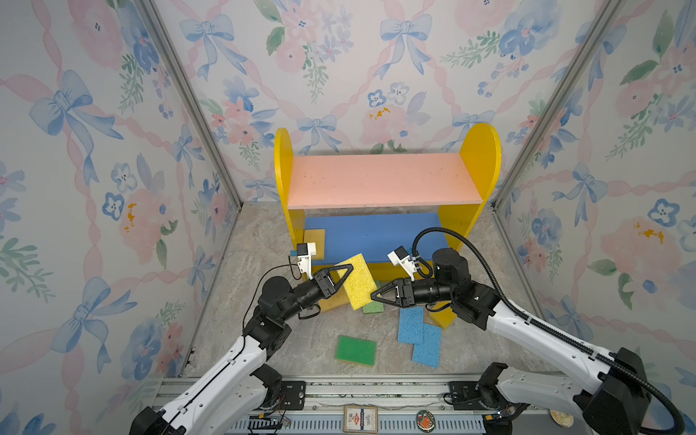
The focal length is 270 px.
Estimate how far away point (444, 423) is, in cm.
72.0
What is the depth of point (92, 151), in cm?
54.4
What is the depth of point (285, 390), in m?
0.761
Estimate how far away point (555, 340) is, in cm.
46.2
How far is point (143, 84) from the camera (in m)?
0.701
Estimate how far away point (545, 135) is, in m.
0.968
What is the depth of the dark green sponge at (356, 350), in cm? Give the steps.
Edges: (337, 346), (375, 354)
True size ≈ 11.8 cm
Apparent size = √((375 − 337)² + (354 − 346)²) = 39 px
Distance from the camera = focal length × true size / apparent size = 270 × 11.8 / 39 = 81.7 cm
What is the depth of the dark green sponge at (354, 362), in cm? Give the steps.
Edges: (335, 358), (372, 367)
True size ≈ 11.3 cm
Apparent size = √((372 − 335)² + (367 − 358)²) = 38 px
Distance from the camera = focal length × true size / apparent size = 270 × 11.3 / 38 = 80.3 cm
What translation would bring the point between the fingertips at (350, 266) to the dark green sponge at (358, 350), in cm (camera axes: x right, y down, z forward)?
2.2, 27.2, 13.4
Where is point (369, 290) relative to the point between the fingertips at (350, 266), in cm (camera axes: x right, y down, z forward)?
4.6, 5.7, -2.0
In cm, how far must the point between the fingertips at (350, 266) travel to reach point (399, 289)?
13.8
